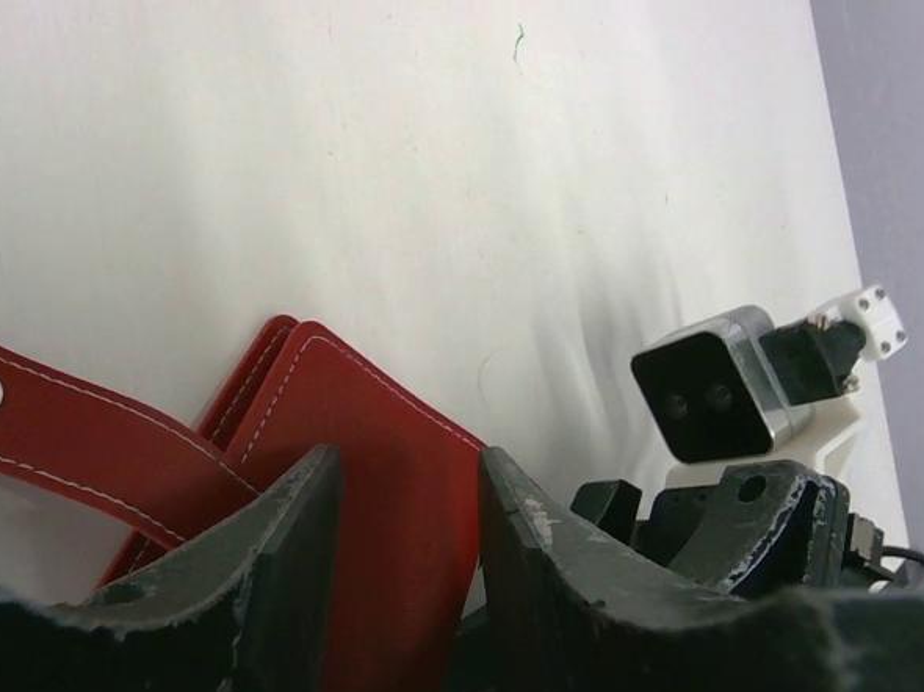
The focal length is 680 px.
Tell me the sideways offset of the wallet at pixel (77,439) relative to the end effector. [inches] Number only. Positive means right.
-2.4
